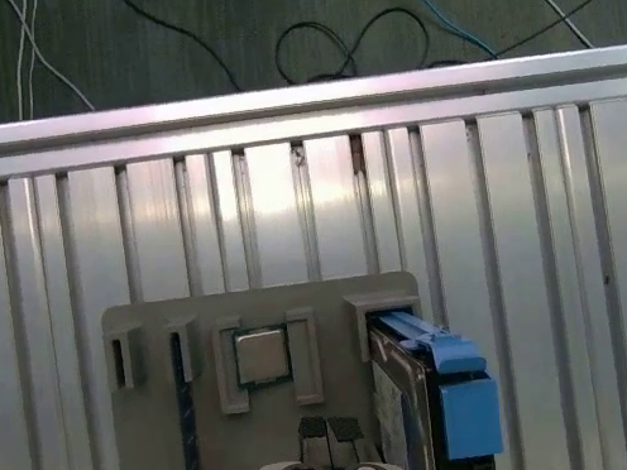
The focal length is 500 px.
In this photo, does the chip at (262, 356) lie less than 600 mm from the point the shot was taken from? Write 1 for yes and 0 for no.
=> 1
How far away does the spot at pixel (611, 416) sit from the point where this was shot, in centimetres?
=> About 34.3 cm.
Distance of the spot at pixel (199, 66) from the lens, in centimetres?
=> 118.4 cm from the camera.
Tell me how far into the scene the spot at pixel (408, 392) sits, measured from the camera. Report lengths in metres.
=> Looks like 0.203 m.
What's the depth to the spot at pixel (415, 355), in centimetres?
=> Depth: 20.1 cm.
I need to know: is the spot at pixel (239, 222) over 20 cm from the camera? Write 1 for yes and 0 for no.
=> 1
